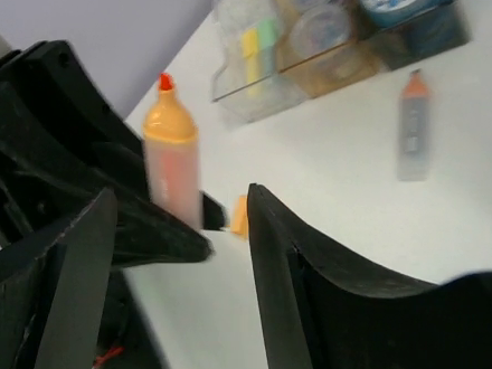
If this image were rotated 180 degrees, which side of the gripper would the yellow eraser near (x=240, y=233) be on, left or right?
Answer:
left
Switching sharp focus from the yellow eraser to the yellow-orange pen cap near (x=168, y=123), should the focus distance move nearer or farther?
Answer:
nearer
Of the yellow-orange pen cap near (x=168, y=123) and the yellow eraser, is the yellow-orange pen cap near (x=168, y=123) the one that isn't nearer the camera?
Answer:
no
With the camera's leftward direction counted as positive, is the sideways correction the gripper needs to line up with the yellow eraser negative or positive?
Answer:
negative
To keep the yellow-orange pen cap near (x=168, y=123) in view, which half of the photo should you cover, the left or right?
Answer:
right
